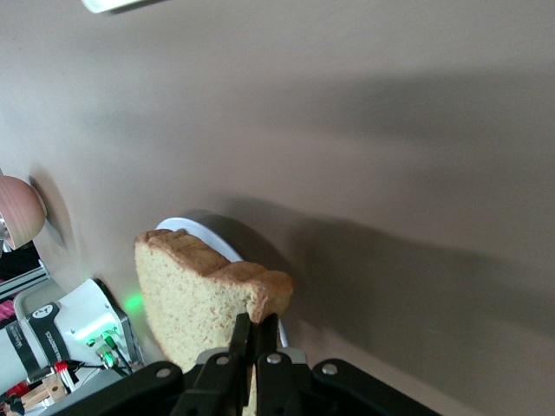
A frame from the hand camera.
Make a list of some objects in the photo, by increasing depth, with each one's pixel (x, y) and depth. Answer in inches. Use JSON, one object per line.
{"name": "white plate", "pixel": [192, 227], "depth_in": 13.1}
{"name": "white object", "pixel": [81, 315], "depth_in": 27.9}
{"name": "pink bowl", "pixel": [22, 210], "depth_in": 32.5}

